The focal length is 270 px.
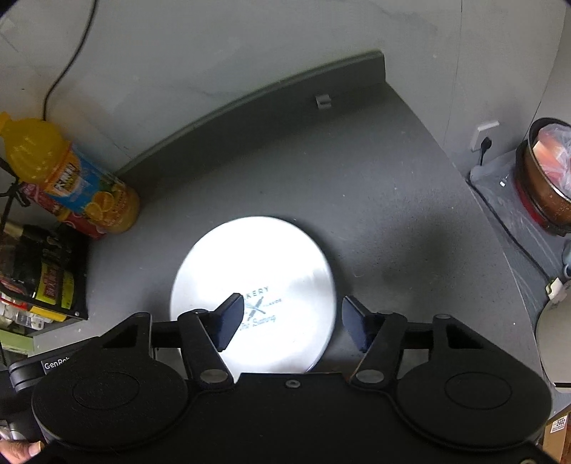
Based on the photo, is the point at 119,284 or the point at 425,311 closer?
the point at 425,311

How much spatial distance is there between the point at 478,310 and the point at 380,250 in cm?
11.3

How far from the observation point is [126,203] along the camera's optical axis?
33.7cm

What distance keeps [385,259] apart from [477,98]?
45.4 cm

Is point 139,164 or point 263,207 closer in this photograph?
point 263,207

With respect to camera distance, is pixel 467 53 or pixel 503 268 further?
pixel 467 53

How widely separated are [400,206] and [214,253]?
198 mm

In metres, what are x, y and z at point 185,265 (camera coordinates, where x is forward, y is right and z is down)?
(0.260, -0.115, 0.032)

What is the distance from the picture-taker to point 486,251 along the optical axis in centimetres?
20.7

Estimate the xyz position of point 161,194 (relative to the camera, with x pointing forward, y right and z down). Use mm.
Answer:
(365, -204, -63)

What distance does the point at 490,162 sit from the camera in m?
0.549

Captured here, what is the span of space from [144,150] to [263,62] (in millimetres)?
220

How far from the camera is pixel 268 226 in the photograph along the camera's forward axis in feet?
0.823

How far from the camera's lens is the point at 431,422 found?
0.122 feet

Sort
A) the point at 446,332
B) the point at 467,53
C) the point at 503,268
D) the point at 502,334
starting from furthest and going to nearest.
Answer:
the point at 467,53 → the point at 503,268 → the point at 502,334 → the point at 446,332

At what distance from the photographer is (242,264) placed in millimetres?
264

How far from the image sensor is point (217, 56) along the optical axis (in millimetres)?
256

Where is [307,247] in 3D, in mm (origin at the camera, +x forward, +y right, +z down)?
(230, 11, 11)

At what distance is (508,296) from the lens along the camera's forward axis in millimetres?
184

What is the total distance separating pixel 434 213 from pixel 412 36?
26.6 cm

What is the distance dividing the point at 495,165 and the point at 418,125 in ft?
1.339

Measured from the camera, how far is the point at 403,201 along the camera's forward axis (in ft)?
0.827

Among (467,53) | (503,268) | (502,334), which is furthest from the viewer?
(467,53)
